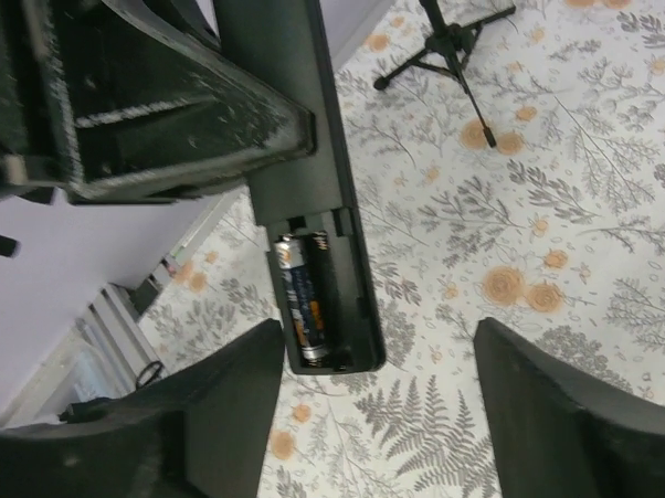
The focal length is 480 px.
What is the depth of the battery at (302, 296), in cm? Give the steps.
Physical span ≈ 4.5 cm
Edge pixels: (287, 236), (319, 363)
Apparent span = √((319 − 287)² + (363 − 236)²) = 131 px
Depth = focal length × physical span ÷ apparent span = 480 × 4.5 ÷ 131 = 16.5 cm
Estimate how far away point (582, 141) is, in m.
0.48
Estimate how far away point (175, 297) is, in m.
0.65
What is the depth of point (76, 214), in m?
0.63
